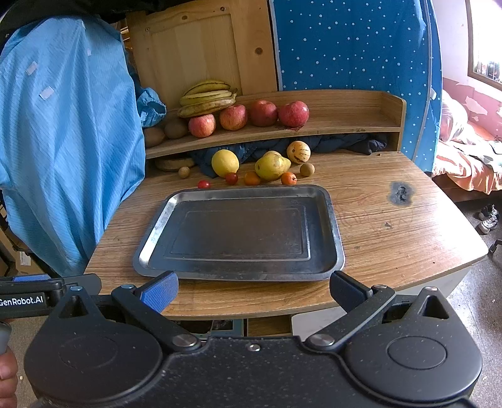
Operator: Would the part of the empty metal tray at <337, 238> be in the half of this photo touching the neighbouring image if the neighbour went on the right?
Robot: yes
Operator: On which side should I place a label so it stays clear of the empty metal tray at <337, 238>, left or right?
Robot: left
